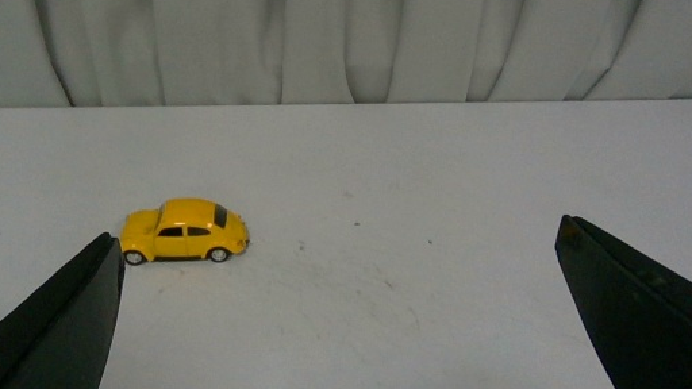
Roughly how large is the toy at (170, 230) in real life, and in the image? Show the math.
True span: about 9.4 cm
Edges: (120, 233), (244, 228)
Span in pixels = sqrt((244 - 120)^2 + (233 - 228)^2) = 124 px
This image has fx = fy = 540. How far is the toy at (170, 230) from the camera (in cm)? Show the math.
Distance = focal length * true span / span in pixels = 540 * 9.4 / 124 = 40.9 cm
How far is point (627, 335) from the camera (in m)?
0.081
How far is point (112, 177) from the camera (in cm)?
55.8
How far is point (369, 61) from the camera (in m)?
0.584
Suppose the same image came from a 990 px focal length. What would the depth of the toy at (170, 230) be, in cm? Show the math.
Distance = focal length * true span / span in pixels = 990 * 9.4 / 124 = 75.0 cm
